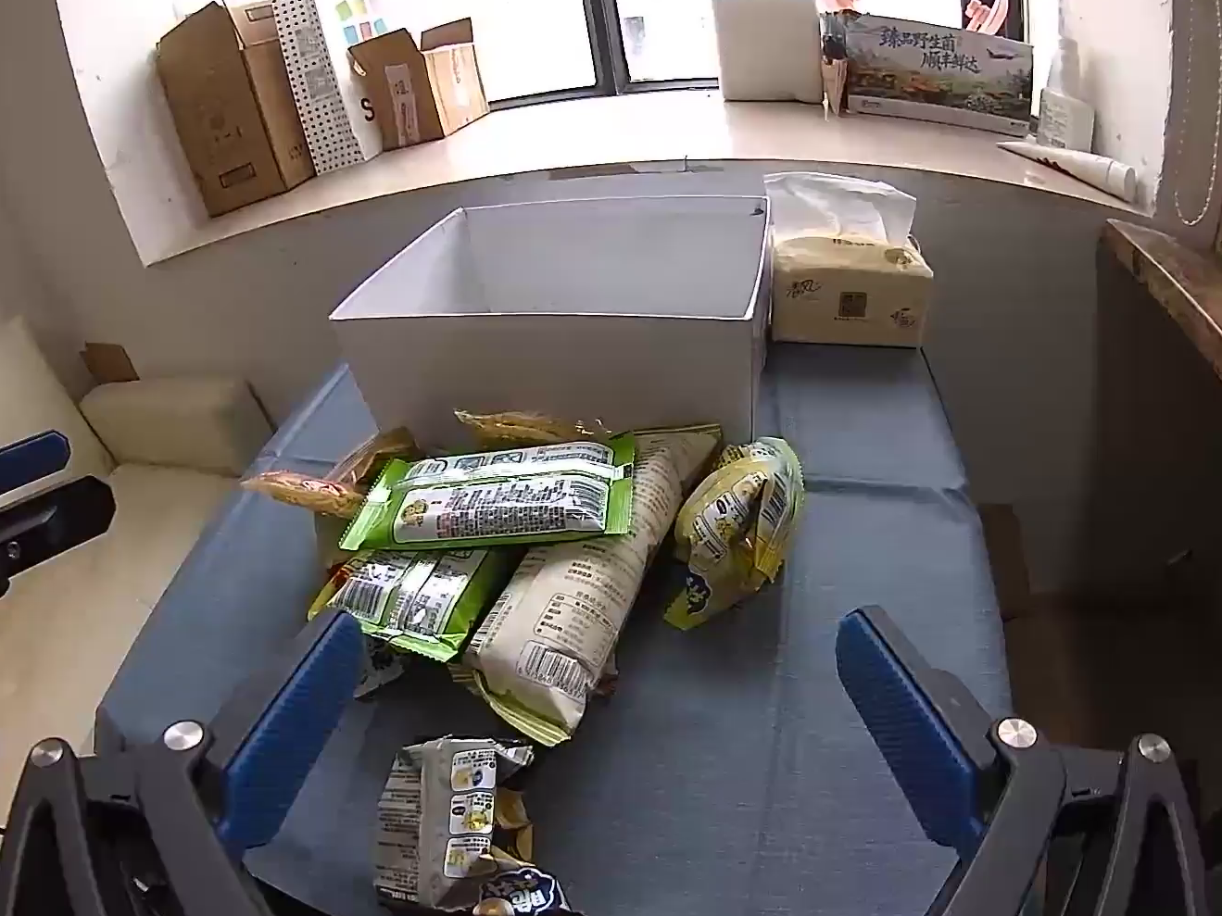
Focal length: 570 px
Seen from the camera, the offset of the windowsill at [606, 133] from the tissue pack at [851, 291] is 191 mm left, 268 mm up and 223 mm forward.
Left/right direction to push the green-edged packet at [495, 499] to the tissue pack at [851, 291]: right.
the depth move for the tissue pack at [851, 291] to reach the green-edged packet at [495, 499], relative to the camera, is closer
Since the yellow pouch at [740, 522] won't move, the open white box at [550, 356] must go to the right in the image to meet it.
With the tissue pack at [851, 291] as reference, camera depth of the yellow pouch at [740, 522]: closer.
